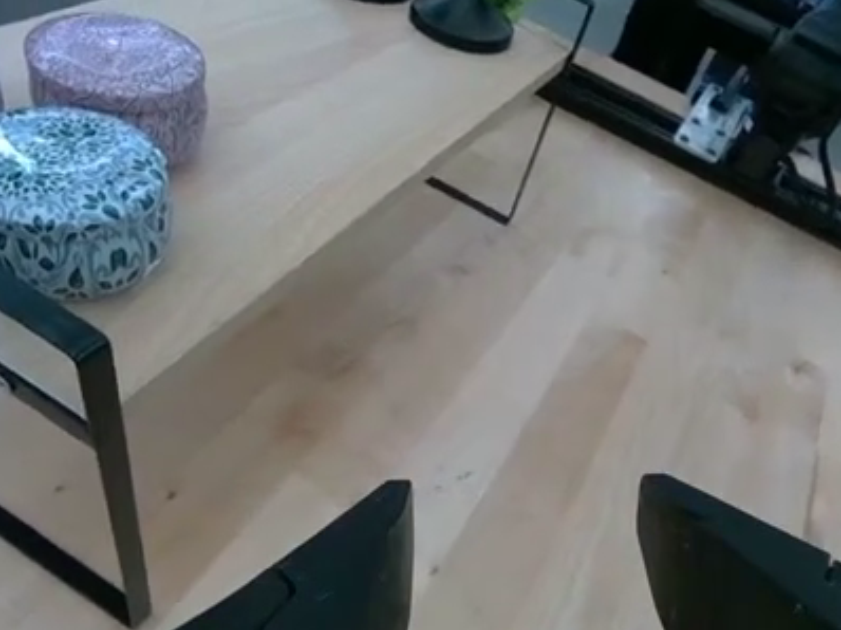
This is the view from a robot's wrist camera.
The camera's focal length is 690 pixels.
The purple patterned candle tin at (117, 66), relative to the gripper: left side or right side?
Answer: left
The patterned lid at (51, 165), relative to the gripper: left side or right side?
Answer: left
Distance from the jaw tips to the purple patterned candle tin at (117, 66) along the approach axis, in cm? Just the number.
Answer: 17.0
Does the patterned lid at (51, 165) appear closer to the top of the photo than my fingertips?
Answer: yep
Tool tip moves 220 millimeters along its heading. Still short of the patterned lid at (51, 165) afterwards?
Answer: nope
